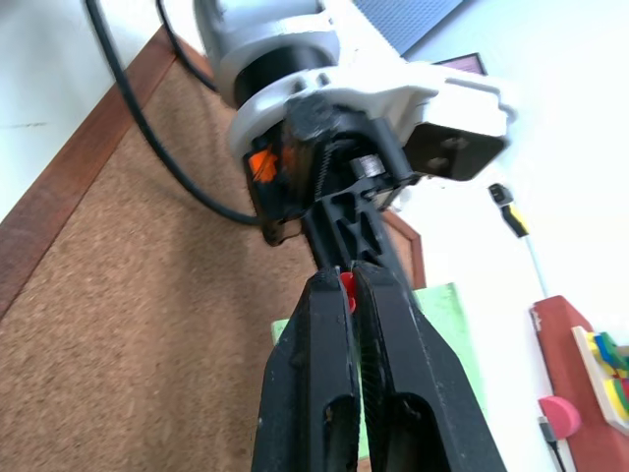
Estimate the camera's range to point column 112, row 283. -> 0.154 m.
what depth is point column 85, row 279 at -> 0.147 m.
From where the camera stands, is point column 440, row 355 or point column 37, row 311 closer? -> Point column 440, row 355.
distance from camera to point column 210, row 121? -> 0.243 m.
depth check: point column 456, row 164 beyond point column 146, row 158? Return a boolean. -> False
